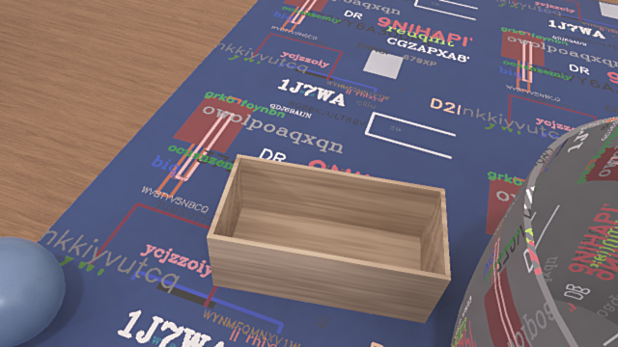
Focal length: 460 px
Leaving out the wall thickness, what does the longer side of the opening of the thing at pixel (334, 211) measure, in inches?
4.9
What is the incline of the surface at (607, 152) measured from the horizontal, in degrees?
89
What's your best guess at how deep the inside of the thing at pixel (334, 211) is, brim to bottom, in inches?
1.9
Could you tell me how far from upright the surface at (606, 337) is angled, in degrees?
90
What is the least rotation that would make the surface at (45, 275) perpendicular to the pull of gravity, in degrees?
63
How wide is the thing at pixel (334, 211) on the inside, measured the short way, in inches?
2.3
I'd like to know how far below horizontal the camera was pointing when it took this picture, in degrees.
47
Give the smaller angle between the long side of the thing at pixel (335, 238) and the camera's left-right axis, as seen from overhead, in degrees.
9
